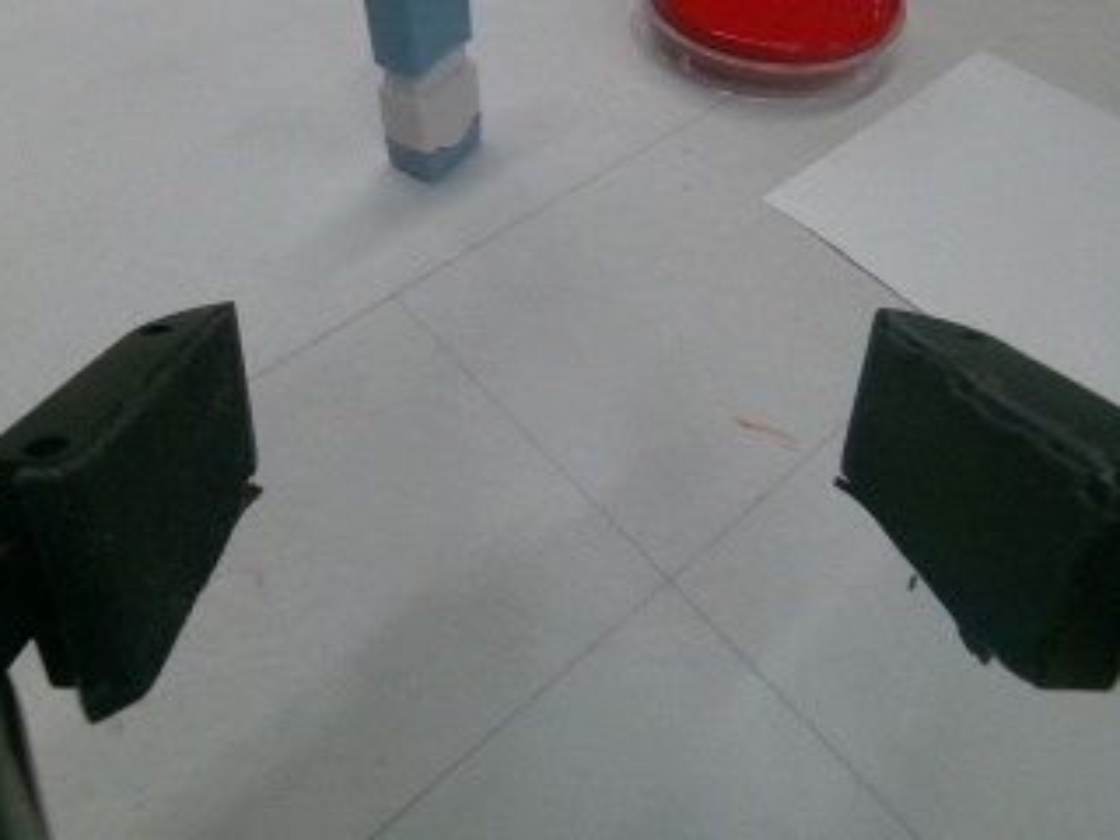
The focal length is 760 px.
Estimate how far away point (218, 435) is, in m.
0.090
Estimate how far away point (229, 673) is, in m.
0.134
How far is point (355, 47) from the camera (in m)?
0.236
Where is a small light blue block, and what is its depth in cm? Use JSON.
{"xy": [425, 43], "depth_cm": 17.5}
